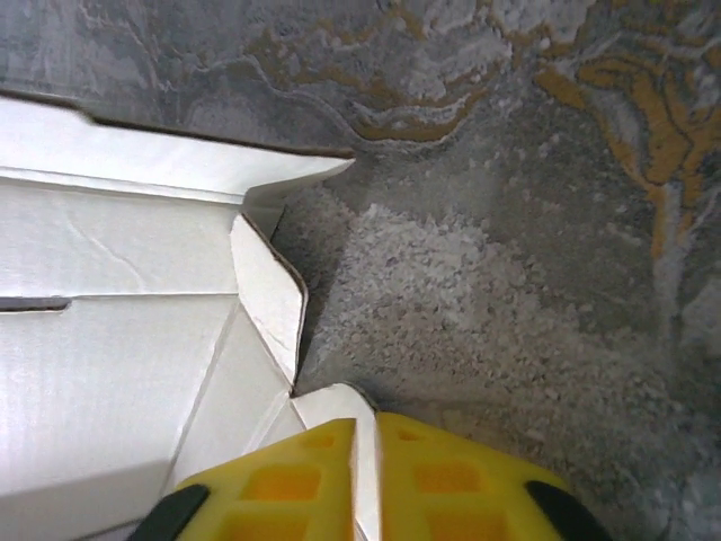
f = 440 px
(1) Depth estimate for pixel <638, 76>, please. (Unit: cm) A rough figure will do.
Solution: 6 centimetres.
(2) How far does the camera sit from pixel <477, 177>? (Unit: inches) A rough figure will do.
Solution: 3 inches.
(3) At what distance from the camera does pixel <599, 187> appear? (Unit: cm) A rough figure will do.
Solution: 7 centimetres.
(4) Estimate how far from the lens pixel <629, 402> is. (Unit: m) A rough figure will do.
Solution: 0.07 metres.
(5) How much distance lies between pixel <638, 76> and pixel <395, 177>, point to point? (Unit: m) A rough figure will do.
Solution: 0.05 metres.
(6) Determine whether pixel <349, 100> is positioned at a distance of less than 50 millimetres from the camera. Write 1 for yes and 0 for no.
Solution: 0
